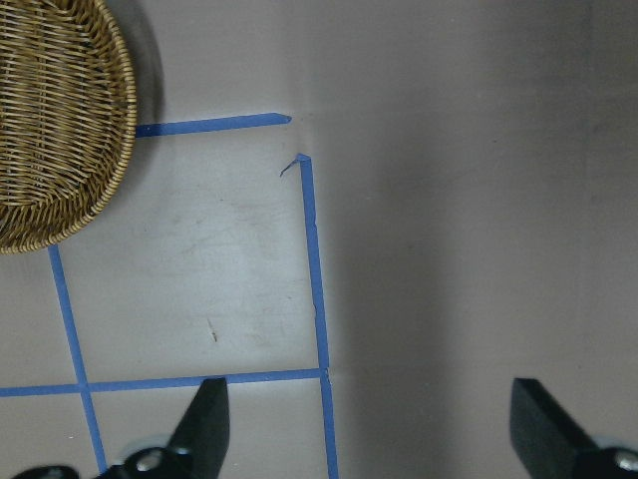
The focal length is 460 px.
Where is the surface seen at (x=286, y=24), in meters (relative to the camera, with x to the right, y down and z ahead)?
(-0.028, -0.174, 0.372)

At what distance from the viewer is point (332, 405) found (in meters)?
0.446

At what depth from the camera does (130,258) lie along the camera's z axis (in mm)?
419

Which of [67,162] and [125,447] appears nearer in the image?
[67,162]

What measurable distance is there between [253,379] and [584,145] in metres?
0.361

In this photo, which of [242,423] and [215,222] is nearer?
[215,222]

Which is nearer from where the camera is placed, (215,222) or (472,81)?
(472,81)

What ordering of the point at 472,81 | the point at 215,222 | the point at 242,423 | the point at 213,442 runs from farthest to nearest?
1. the point at 242,423
2. the point at 215,222
3. the point at 472,81
4. the point at 213,442

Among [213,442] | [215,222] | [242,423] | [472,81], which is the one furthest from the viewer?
[242,423]

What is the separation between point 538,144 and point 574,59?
2.79 inches

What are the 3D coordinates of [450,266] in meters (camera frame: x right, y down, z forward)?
(0.115, 0.023, 0.413)

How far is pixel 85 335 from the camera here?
43.7 cm

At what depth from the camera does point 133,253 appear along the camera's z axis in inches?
16.46

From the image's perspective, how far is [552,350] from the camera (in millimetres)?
428

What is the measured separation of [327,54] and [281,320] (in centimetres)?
23.5

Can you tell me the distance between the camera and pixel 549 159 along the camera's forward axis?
1.281 feet

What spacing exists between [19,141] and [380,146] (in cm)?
30.6

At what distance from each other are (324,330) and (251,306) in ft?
0.233

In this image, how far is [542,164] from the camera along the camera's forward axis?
391 millimetres

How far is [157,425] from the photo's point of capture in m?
0.456

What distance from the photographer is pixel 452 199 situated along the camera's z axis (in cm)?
40.0

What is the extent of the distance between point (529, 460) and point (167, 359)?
0.373 metres

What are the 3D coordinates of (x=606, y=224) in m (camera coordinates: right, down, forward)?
(0.248, -0.015, 0.402)
